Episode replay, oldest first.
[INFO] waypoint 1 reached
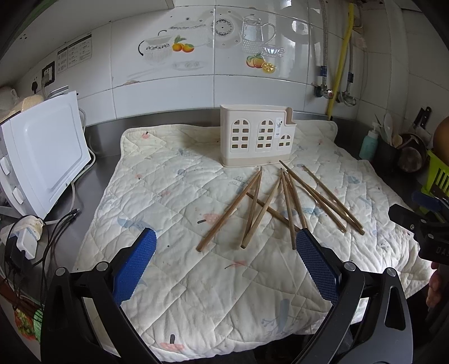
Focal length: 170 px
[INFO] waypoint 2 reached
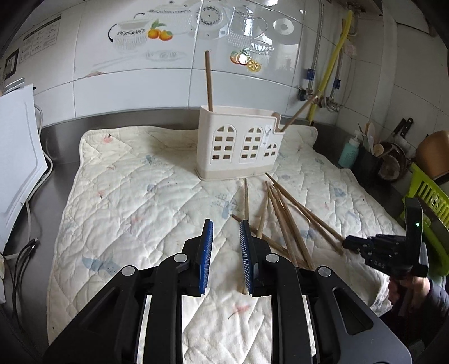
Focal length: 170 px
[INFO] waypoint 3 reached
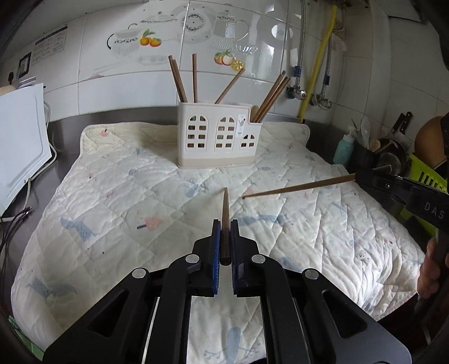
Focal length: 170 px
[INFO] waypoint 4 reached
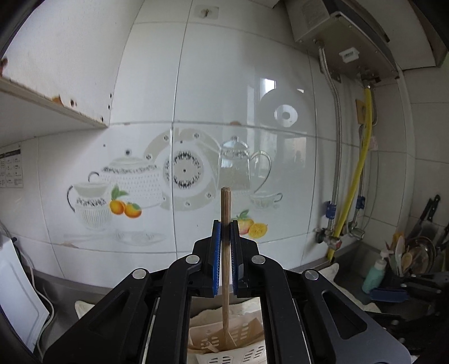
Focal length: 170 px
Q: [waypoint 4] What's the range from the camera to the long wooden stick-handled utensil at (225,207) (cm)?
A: 11.9 centimeters
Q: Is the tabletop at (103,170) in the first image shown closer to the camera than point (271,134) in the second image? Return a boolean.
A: false
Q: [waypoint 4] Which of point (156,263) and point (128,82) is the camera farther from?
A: point (156,263)
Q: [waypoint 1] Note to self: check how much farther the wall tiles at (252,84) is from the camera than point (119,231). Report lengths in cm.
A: 25.1 centimeters
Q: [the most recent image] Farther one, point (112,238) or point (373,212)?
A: point (373,212)
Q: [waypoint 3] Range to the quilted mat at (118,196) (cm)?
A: 25.7 centimeters
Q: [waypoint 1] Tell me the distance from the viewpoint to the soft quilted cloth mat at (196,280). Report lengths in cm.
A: 18.7 centimeters
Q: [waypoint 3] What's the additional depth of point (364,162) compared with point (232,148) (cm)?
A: 6.6 centimeters
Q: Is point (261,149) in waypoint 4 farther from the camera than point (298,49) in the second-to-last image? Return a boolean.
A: false
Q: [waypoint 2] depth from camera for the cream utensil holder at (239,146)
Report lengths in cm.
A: 33.4 centimeters
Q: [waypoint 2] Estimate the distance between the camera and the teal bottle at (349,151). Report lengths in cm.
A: 53.1 centimeters
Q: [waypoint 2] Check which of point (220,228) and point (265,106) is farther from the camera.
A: point (265,106)
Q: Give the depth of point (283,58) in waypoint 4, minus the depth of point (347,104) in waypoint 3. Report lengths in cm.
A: -22.4 centimeters
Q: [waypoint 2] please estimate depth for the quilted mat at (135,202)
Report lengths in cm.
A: 26.9 centimeters
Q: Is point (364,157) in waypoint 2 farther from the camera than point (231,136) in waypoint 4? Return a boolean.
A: true
